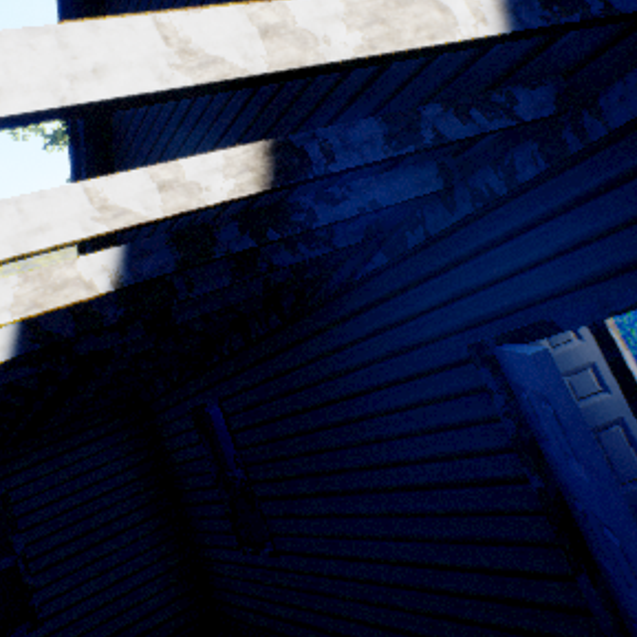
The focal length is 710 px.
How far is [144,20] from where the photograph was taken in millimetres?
1218

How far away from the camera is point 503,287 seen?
373 centimetres

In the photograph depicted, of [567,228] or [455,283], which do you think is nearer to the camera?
[567,228]

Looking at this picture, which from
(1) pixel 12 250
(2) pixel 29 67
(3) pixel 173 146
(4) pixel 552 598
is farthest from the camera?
(3) pixel 173 146

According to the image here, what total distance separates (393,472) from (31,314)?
321 centimetres

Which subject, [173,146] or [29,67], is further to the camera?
[173,146]

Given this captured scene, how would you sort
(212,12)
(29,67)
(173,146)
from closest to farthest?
(29,67) < (212,12) < (173,146)

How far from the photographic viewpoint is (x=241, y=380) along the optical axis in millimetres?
6877

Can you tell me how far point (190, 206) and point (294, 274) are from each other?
2.88 metres

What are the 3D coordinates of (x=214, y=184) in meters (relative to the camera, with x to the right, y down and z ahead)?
(-0.32, -0.41, 2.11)

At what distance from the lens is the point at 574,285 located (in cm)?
336

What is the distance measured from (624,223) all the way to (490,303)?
0.95 metres

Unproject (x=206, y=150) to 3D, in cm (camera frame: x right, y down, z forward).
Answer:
(-100, -148, 602)

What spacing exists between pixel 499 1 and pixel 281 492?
226 inches

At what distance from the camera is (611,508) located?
2859 mm

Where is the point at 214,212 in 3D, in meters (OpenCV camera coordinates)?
(-0.94, -0.96, 6.25)

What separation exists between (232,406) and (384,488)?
7.68ft

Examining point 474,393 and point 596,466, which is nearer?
point 596,466

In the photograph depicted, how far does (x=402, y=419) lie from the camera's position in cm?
488

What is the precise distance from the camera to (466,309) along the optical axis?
13.2ft

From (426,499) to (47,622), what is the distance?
6062 millimetres

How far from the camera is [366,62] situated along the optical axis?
1.48 meters

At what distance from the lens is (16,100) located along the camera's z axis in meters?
1.08
